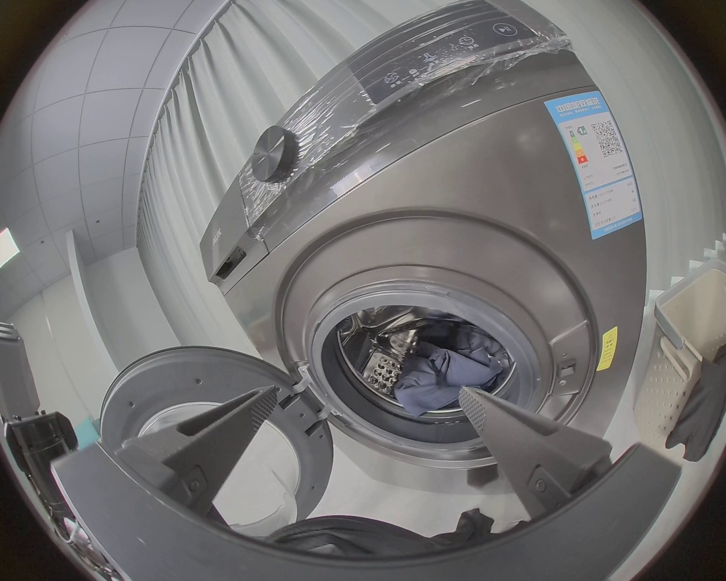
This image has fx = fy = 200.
How much farther away does the spot at pixel (228, 325) sit than the blue clothes at (445, 367)? No need to be exact. Tell me briefly. Answer: By about 94 cm.
checking depth order, the spot at pixel (486, 204) or the drum at (379, 356) nearer the camera? Tell me briefly. Answer: It looks like the spot at pixel (486, 204) is nearer.
What distance separates the drum at (379, 356) from the blue clothes at (445, 367)? No need to be exact. Tell me briefly. Answer: Close to 21 cm.
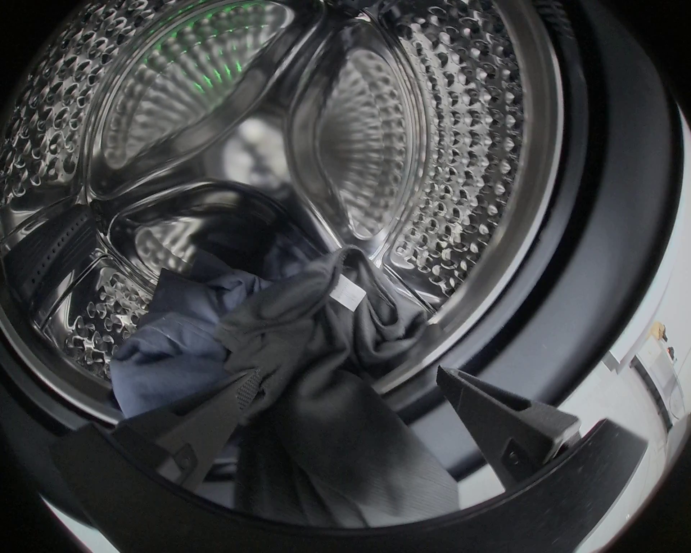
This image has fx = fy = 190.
How much farther away does the spot at pixel (198, 282) sit than the spot at pixel (489, 306)? No need to be exact. Tell me briefly. Answer: By about 9 cm.
checking depth order, the spot at pixel (477, 416) or the spot at pixel (258, 250) nearer the camera? Tell me briefly. Answer: It looks like the spot at pixel (477, 416) is nearer.
What distance separates the spot at pixel (258, 250) from the spot at pixel (489, 306)? No need to be exact. Tell me briefly. Answer: Close to 30 cm.
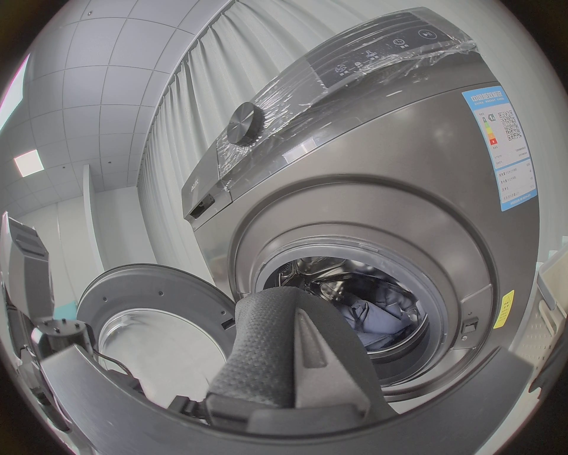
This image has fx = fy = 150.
How much farther away does the cloth at (379, 318) sit than the spot at pixel (199, 208)? No need to be exact. Tell me briefly. Answer: By about 5 cm.
checking depth order, the spot at pixel (341, 251) or the spot at pixel (372, 193) nearer the camera? Tell me briefly. Answer: It looks like the spot at pixel (372, 193) is nearer.
What distance separates the spot at pixel (410, 229) from the spot at pixel (148, 202)? No need to be exact. Tell me briefly. Answer: Close to 372 cm.
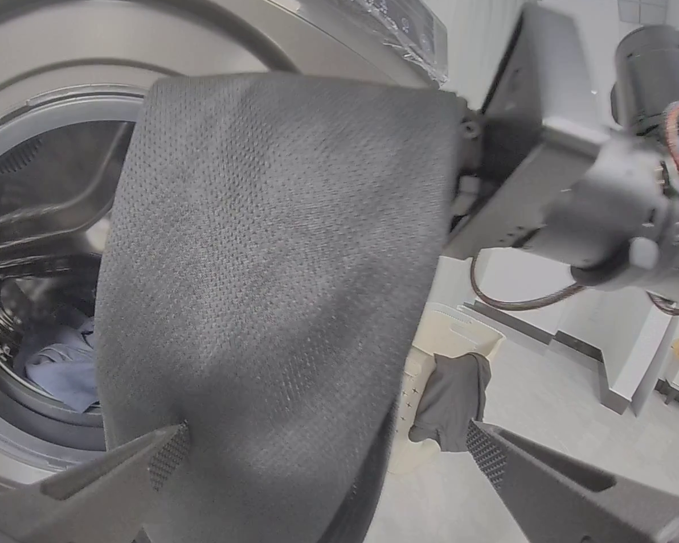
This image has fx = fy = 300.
How much farther away does the spot at pixel (469, 370) sit than the spot at pixel (237, 266)? No need to be exact. Tell me briefly. Answer: By about 46 cm.
checking depth order, the dark cloth at (447, 401) or the spot at pixel (369, 29) nearer the camera? Tell me briefly. Answer: It looks like the spot at pixel (369, 29) is nearer.
What distance separates the dark cloth at (447, 401) from the spot at pixel (156, 198)? No need to be exact. Tell me briefly. Answer: Close to 59 cm.
